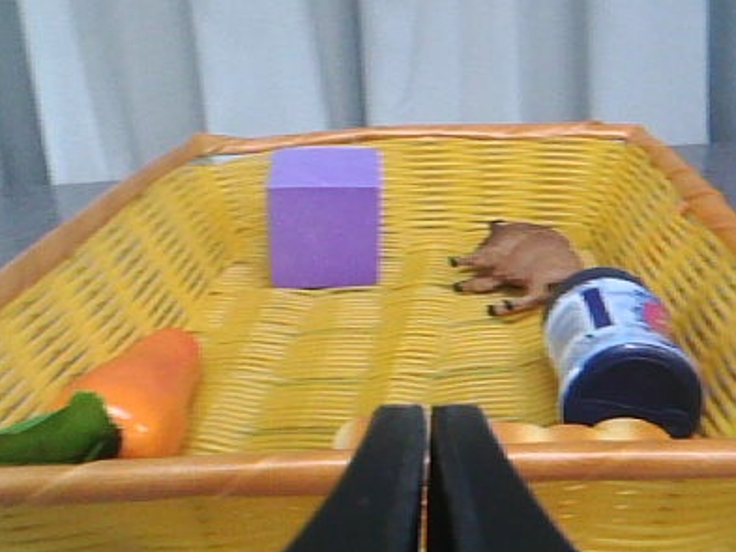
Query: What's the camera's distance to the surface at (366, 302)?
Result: 48.5 centimetres
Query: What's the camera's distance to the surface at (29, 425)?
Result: 27.0 centimetres
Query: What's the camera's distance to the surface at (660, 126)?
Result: 73.9 centimetres
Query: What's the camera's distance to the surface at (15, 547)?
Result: 24.4 centimetres
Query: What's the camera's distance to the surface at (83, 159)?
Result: 79.5 centimetres
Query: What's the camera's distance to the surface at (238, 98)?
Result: 76.6 centimetres
